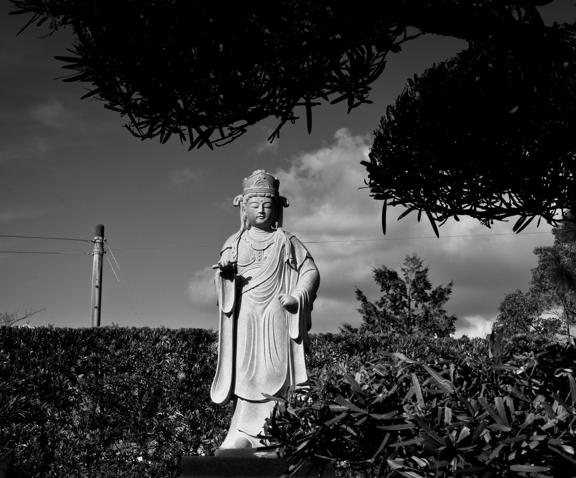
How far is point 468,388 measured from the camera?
6.18 ft

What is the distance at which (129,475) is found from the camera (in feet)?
33.7

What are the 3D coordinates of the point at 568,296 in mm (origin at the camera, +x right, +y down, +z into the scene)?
(11755, 2416, 26656)

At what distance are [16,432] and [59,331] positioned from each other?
68.1 inches

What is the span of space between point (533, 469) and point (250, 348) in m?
5.13

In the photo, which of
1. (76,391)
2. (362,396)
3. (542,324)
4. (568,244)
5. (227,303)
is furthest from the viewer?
(542,324)

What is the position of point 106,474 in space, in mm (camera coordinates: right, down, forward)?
(-2871, 3724, 10070)

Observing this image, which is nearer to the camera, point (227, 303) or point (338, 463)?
point (338, 463)

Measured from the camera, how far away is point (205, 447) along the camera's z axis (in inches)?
420

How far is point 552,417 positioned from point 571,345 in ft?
1.59

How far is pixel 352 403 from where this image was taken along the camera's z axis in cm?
191

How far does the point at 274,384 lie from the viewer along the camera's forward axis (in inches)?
251

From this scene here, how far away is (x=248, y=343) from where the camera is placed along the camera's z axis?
6.56 metres

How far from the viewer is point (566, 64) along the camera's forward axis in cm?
641

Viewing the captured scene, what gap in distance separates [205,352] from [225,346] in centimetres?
476

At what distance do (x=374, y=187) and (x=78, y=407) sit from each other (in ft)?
25.1

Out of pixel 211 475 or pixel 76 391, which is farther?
pixel 76 391

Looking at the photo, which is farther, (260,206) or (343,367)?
(260,206)

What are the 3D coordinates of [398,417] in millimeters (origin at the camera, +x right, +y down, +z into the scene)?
(310, 501, 1784)

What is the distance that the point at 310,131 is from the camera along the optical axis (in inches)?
126

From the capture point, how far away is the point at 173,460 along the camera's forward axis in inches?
413

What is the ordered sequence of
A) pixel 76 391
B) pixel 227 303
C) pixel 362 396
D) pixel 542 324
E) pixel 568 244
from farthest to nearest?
1. pixel 542 324
2. pixel 568 244
3. pixel 76 391
4. pixel 227 303
5. pixel 362 396

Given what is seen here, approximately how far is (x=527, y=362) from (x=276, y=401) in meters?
0.79
